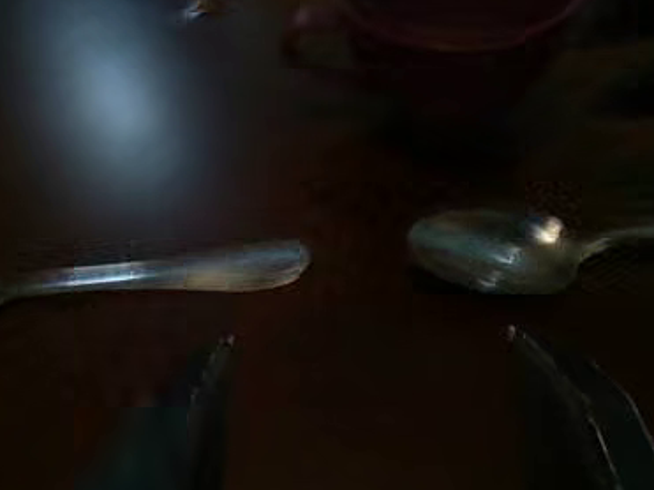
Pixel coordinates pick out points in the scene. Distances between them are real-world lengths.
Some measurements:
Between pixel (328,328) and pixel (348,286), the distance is 1.9 cm.
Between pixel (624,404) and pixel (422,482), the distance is 12.3 cm.
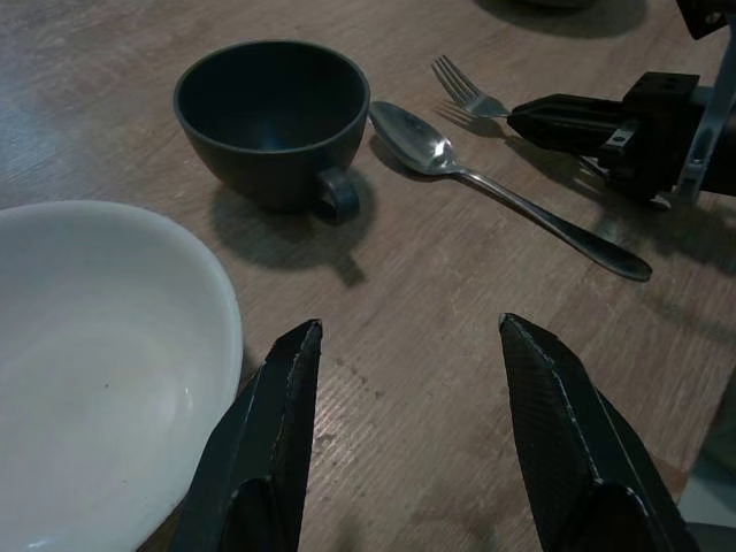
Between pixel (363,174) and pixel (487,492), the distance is 19.1 cm.
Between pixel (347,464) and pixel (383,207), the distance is 14.6 cm.
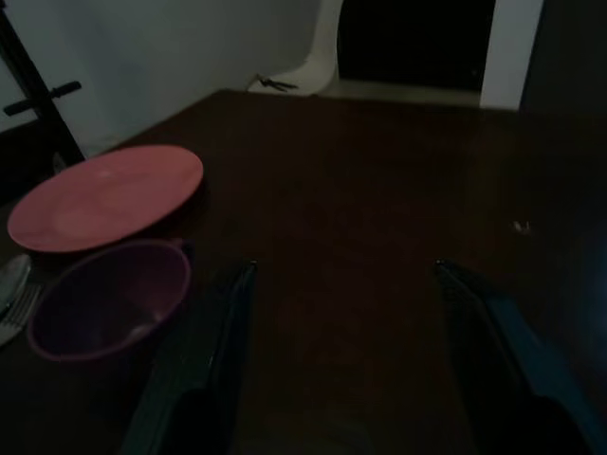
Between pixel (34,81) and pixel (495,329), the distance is 149.5 cm.
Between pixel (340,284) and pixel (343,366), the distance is 6.7 cm.
